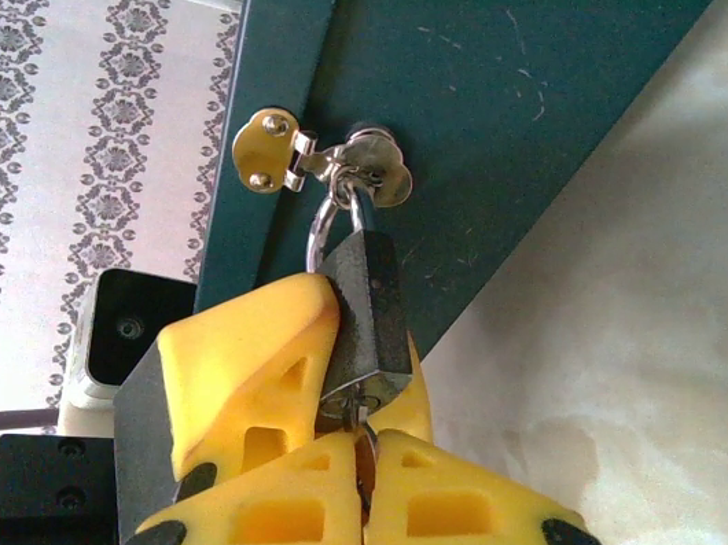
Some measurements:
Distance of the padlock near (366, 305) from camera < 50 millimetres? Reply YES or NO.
NO
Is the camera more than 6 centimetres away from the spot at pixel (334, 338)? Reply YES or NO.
YES
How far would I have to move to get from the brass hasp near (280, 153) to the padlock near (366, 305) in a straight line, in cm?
3.9 centimetres
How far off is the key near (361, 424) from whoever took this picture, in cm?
9.4 centimetres
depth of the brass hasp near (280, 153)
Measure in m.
0.111 metres
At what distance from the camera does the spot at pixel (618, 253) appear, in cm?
13.0 centimetres
